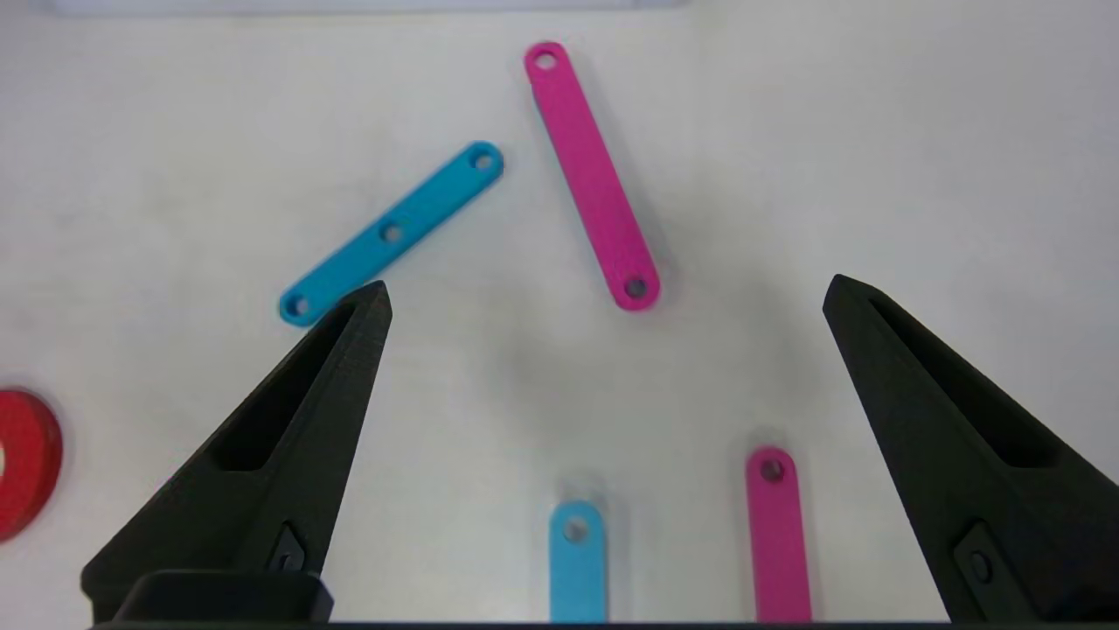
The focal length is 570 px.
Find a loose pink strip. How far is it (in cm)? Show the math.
Pixel: (591, 176)
Endpoints: (568, 186), (615, 167)
Apparent size = sqrt((615 - 568)**2 + (186 - 167)**2) = 51 px
Physical size ~ 2.1 cm
Distance = focal length * physical size / apparent size = 570 * 2.1 / 51 = 23.5 cm
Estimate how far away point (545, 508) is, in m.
0.220
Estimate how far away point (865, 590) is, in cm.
20.3
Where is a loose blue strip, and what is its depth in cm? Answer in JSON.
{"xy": [390, 233], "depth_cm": 25.0}
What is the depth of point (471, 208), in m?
0.253
